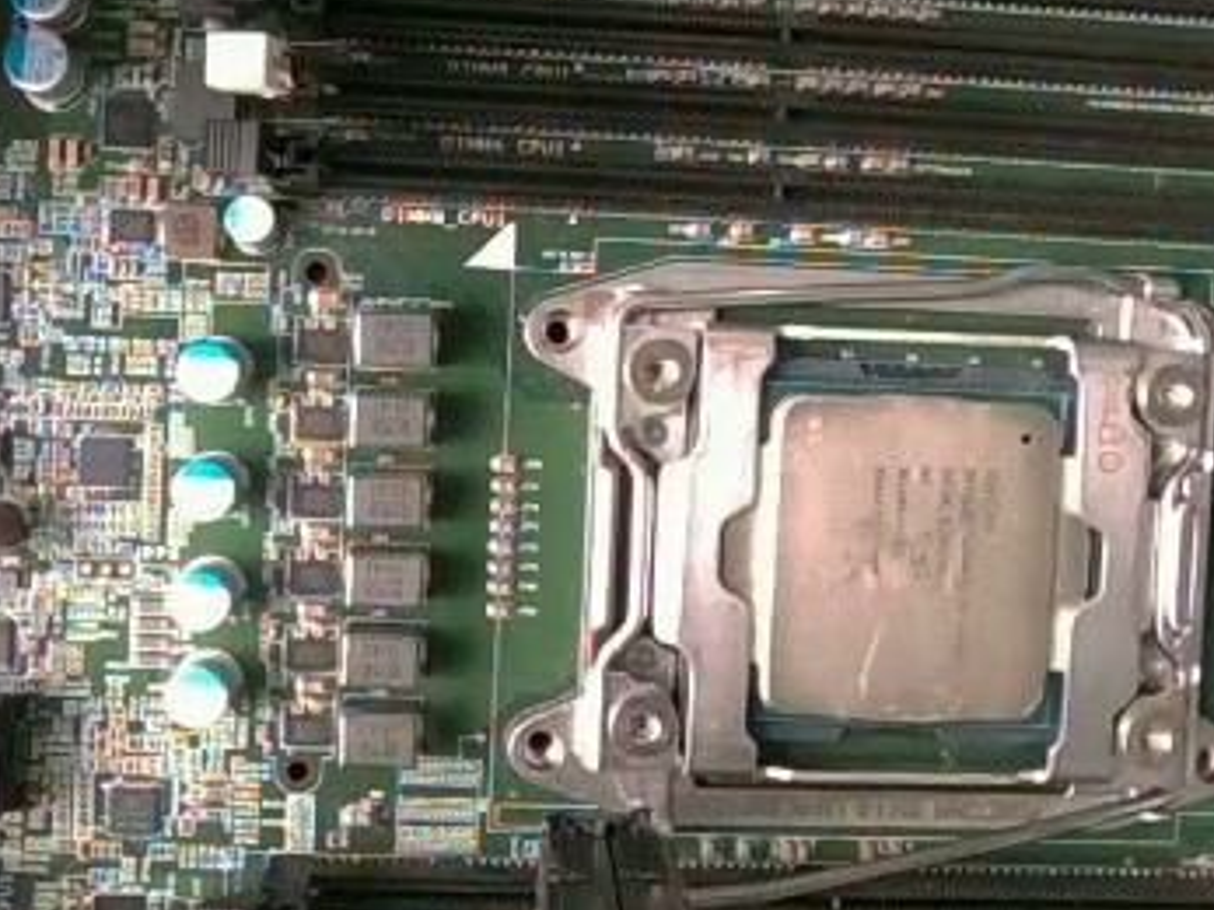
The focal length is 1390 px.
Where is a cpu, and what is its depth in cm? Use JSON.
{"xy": [907, 586], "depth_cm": 18.4}
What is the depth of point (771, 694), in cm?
18.4
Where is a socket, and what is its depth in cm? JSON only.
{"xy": [634, 568], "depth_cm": 18.4}
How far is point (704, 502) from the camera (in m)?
0.182
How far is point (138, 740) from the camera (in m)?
0.186
